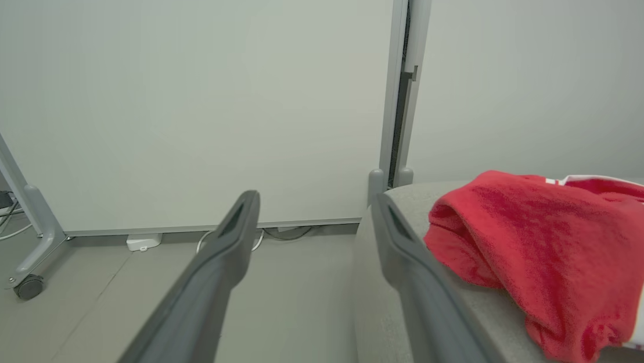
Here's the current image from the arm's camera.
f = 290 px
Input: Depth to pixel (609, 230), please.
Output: 20.2 centimeters.
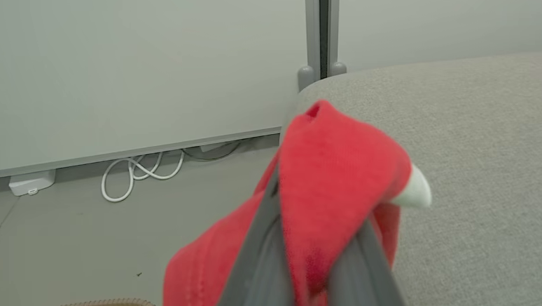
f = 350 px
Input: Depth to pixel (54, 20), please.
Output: 67.7 centimeters.
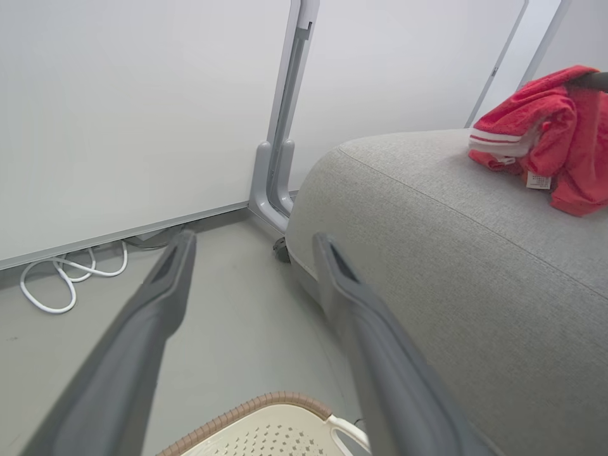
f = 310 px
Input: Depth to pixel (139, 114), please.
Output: 50.1 centimeters.
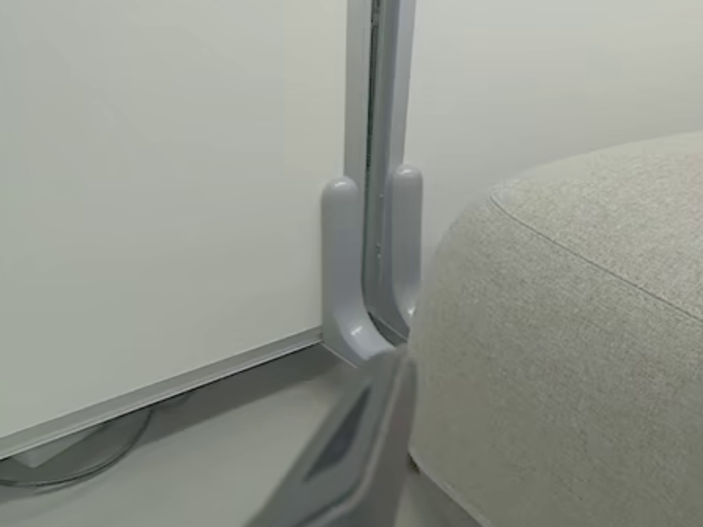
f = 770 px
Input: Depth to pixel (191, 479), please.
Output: 76.9 centimeters.
